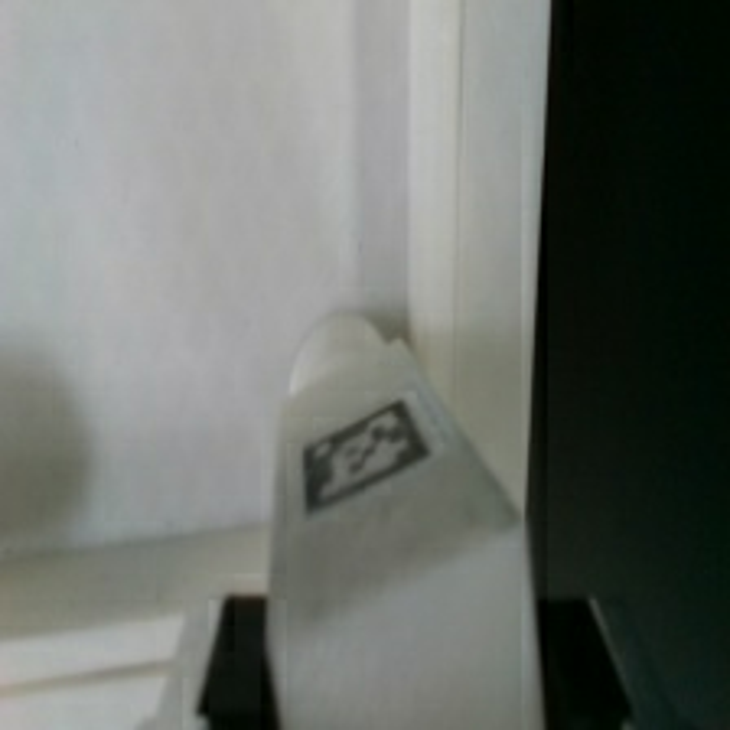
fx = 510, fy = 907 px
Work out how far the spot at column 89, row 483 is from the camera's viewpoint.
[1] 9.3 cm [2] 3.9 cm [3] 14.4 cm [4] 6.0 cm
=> [3]
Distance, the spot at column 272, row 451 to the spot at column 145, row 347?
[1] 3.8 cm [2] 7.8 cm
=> [1]
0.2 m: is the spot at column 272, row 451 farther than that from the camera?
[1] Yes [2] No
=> [2]
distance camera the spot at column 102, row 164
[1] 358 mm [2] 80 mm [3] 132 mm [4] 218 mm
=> [3]
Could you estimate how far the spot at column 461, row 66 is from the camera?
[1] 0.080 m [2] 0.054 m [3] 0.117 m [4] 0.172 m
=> [3]
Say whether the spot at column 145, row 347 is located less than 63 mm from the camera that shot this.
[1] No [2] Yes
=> [1]
